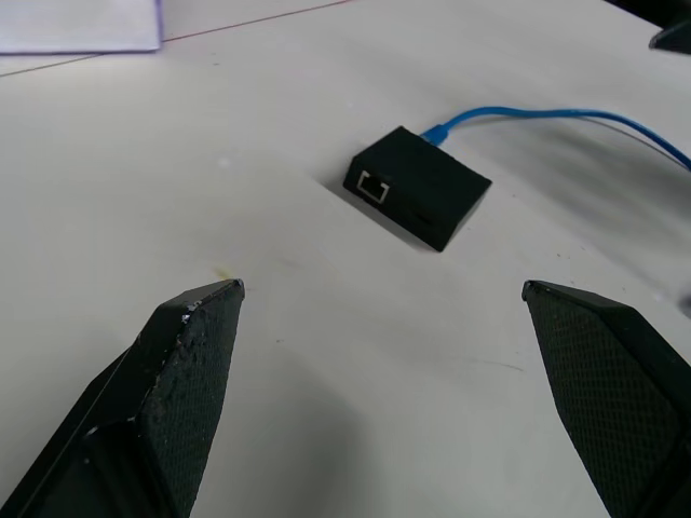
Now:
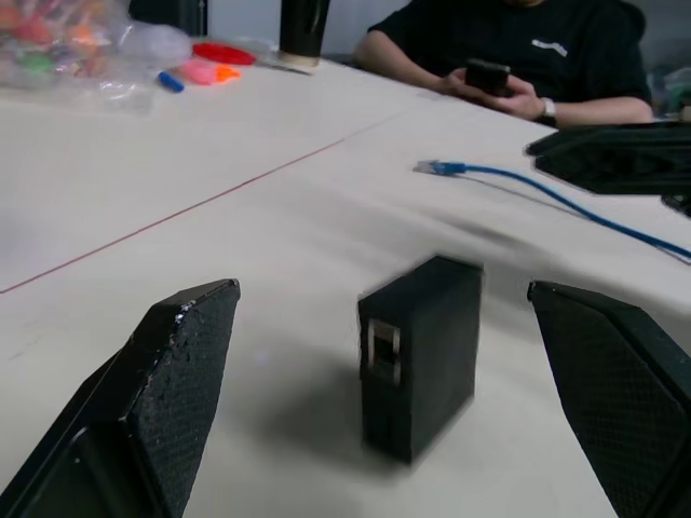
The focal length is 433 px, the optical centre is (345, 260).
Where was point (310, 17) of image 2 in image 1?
out of view
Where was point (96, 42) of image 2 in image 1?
out of view
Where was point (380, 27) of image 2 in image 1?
out of view
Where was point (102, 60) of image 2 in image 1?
out of view
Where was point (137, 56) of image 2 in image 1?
out of view
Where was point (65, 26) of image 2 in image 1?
out of view
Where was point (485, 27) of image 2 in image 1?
out of view
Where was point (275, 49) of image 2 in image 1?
out of view
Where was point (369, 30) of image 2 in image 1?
out of view
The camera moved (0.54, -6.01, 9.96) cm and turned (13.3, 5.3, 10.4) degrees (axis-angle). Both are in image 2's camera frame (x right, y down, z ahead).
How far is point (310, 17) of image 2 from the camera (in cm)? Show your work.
In image 1: out of view, so can't triangulate
Estimated depth ≈ 61.4 cm
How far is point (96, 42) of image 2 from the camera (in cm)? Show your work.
In image 1: out of view, so can't triangulate
Estimated depth ≈ 37.2 cm
